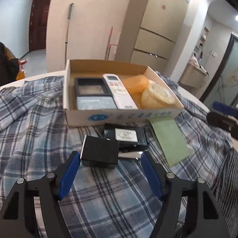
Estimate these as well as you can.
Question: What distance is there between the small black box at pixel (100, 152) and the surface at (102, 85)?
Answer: 16.1 cm.

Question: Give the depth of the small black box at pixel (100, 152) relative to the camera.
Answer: 11.6 cm.

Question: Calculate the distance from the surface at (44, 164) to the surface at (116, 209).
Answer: 10.5 cm.

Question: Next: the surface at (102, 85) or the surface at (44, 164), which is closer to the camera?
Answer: The surface at (44, 164).

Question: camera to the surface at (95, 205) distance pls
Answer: 9.9 cm.

